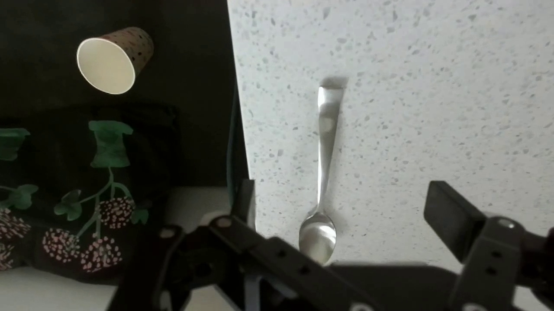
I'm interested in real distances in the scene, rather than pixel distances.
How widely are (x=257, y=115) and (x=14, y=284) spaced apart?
68.4cm

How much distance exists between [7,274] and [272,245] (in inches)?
30.41

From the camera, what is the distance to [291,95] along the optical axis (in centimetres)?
20.3

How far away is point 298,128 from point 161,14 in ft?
1.46

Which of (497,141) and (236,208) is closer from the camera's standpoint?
(236,208)

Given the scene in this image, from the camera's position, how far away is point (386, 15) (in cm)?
17.1

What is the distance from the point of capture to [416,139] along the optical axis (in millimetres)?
221

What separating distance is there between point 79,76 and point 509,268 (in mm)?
704

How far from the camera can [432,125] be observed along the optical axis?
213 millimetres

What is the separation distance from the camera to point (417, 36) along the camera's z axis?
177mm

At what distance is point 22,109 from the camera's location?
0.65 meters

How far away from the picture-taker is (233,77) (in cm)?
59.9

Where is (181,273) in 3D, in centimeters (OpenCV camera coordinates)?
(-3.4, 4.0, 11.0)

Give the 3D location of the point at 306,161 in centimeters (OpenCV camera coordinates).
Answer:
(2.0, 0.4, 23.5)

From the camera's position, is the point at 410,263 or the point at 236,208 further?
the point at 410,263

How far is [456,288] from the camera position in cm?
7.6

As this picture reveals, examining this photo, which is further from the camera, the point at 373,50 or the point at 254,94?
the point at 254,94

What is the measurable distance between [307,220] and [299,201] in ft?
0.06

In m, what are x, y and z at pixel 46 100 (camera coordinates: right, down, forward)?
(-0.467, -0.114, 0.638)

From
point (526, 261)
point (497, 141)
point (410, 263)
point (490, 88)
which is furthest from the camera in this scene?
point (410, 263)

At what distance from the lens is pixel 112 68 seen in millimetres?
487

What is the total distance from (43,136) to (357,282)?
716 mm

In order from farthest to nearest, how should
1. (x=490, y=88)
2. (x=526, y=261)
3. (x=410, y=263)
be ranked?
(x=410, y=263) → (x=490, y=88) → (x=526, y=261)
